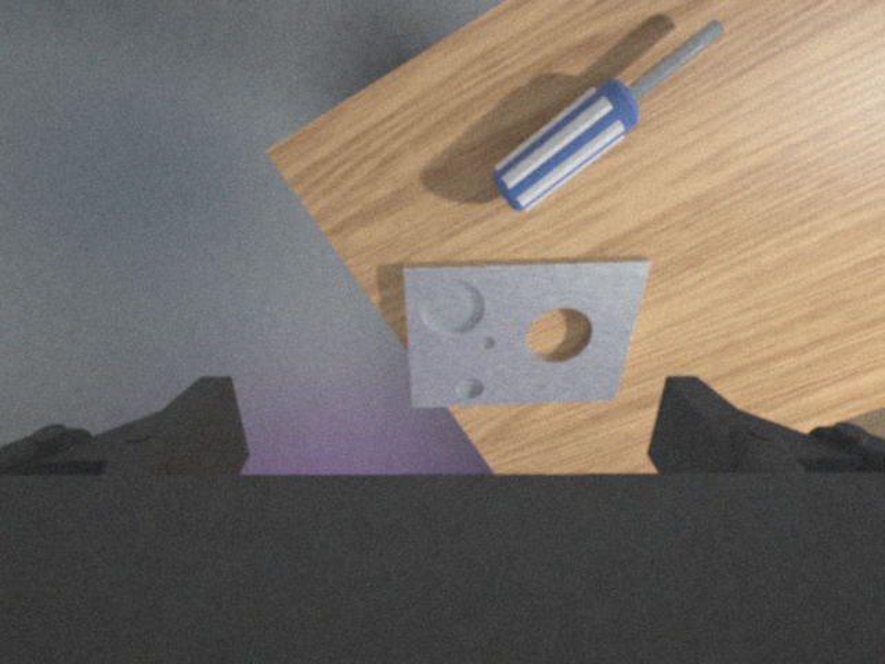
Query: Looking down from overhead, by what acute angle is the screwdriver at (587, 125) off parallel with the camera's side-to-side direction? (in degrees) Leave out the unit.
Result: 39
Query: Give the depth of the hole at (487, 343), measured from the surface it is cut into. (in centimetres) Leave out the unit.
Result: 0.3
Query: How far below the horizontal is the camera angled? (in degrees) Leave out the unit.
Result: 57
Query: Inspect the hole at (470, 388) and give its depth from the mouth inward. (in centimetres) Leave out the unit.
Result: 0.6
